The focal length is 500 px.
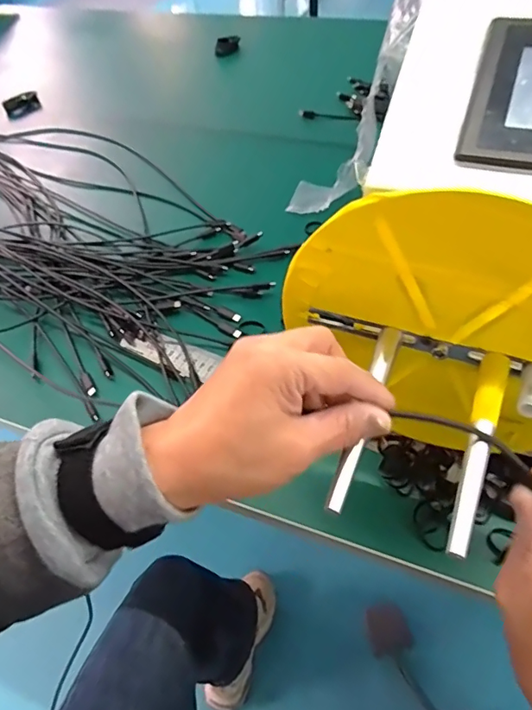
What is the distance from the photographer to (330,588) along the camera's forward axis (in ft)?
3.52

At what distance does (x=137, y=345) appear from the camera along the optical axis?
1.792 ft

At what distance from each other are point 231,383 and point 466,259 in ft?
0.43

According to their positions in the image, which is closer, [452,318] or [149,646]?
[452,318]

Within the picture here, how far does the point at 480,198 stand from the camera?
0.22 metres

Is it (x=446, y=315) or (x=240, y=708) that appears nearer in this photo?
(x=446, y=315)

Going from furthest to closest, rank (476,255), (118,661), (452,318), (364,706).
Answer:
(364,706) → (118,661) → (452,318) → (476,255)

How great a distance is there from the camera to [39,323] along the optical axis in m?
0.57

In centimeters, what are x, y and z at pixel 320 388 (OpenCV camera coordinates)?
(2.5, 1.5, 23.1)

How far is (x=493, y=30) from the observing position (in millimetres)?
293

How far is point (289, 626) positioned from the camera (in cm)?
103.1

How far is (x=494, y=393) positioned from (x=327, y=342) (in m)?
0.09

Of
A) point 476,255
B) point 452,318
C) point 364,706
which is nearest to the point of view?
point 476,255

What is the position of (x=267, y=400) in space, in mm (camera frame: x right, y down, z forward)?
(1, 20, 218)

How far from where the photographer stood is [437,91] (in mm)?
290

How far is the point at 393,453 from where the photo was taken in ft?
1.37

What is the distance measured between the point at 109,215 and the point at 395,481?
55.4 centimetres

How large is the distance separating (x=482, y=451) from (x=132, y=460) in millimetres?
164

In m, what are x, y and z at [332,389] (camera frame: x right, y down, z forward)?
(0.031, 0.016, 0.234)

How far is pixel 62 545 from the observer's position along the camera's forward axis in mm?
223

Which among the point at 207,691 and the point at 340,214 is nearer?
the point at 340,214

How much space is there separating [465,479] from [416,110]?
0.21 meters

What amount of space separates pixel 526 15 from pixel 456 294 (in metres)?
0.18
